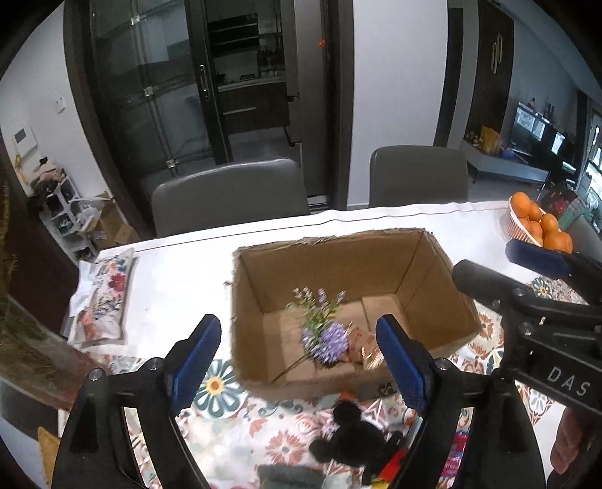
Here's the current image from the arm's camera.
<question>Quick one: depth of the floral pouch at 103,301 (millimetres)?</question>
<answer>Roughly 317 millimeters.</answer>
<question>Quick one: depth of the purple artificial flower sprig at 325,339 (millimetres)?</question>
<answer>Roughly 264 millimeters.</answer>
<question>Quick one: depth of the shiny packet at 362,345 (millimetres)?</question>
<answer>Roughly 273 millimeters.</answer>
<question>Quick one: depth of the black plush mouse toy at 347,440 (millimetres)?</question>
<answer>Roughly 191 millimeters.</answer>
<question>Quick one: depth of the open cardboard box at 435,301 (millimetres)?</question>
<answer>Roughly 246 millimeters.</answer>
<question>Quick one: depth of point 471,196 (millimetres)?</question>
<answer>Roughly 1742 millimeters.</answer>
